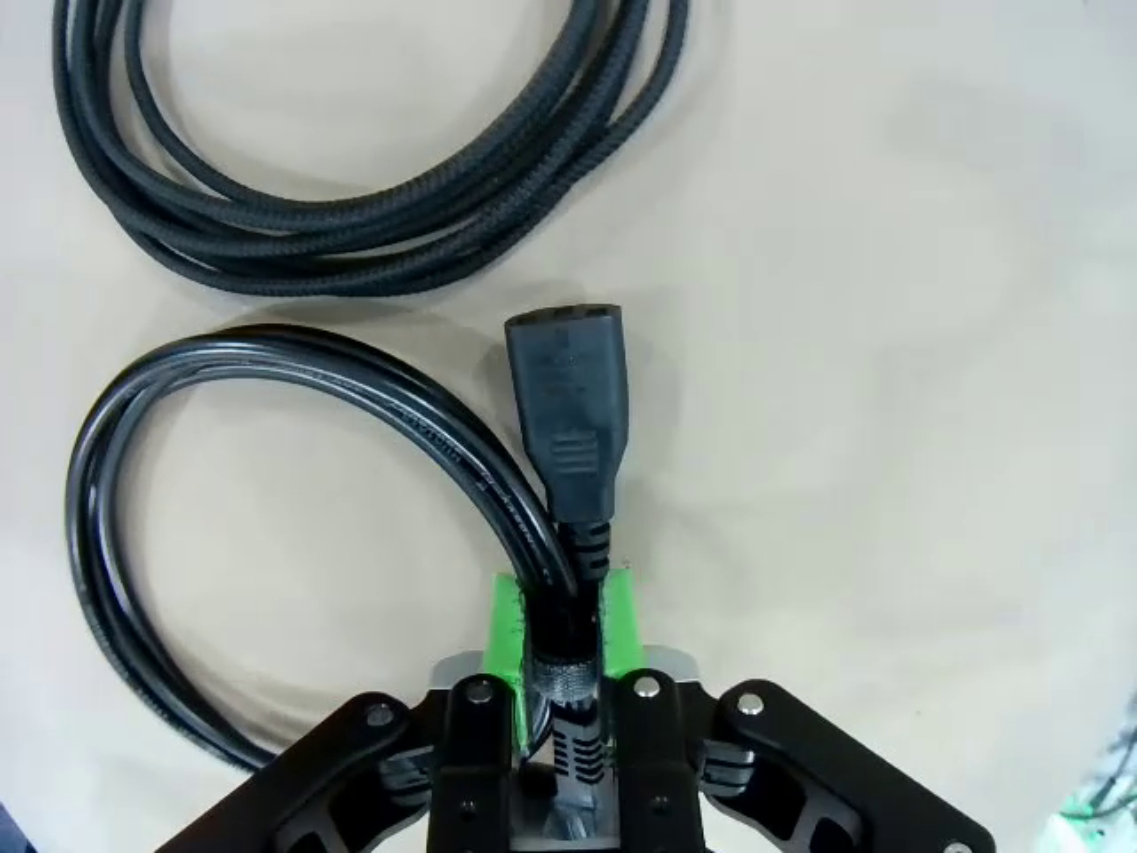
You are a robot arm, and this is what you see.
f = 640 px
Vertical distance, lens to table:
140 mm
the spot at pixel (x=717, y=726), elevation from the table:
66 mm
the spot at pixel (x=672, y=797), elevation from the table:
85 mm
